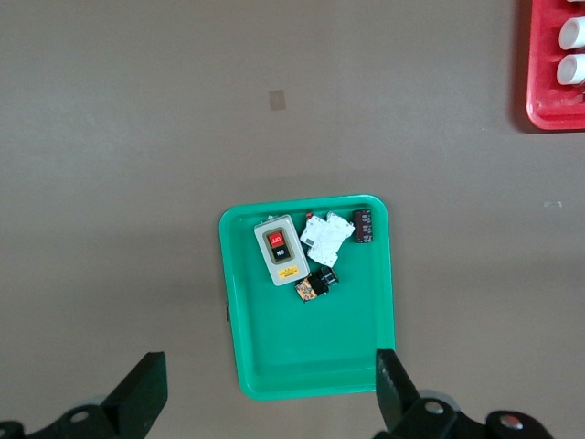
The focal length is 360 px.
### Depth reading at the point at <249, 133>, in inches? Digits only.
21.9

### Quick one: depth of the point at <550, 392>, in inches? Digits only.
24.6

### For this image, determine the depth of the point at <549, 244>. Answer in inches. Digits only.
23.0

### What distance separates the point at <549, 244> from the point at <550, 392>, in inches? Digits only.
10.7

